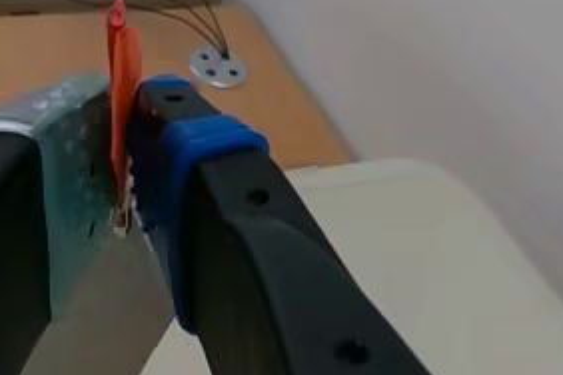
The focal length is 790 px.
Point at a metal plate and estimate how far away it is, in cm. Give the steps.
Pixel: (222, 72)
Opposite edges: (193, 59), (243, 77)
Apparent size = √((243 − 193)² + (77 − 59)²) = 53 px
Physical size ≈ 6.7 cm
Distance = focal length × physical size / apparent size = 790 × 6.7 / 53 = 99.9 cm
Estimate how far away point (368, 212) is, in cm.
54.0
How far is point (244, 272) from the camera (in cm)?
7.9
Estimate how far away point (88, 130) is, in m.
0.120
